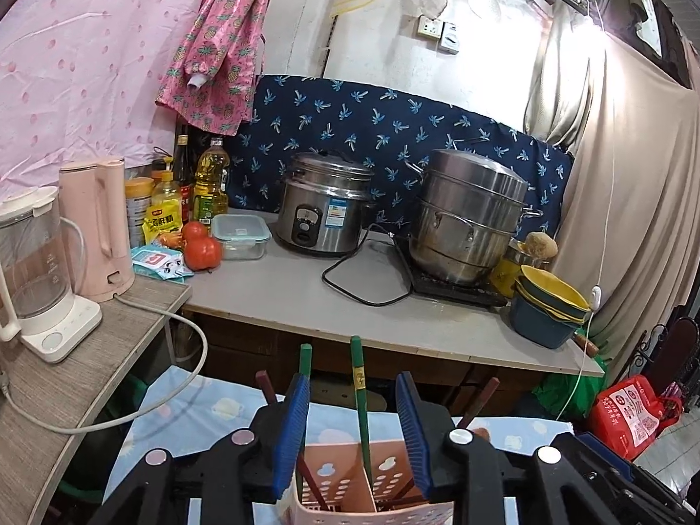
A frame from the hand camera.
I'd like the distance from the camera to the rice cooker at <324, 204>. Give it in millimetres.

724 millimetres.

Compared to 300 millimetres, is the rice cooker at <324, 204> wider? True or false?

False.

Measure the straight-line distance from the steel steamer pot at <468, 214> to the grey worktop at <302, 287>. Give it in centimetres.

41.9 centimetres.

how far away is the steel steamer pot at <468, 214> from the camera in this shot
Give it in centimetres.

64.5 centimetres.

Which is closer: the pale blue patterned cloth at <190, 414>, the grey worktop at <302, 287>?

The pale blue patterned cloth.

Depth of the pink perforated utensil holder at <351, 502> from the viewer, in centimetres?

25.3 centimetres.

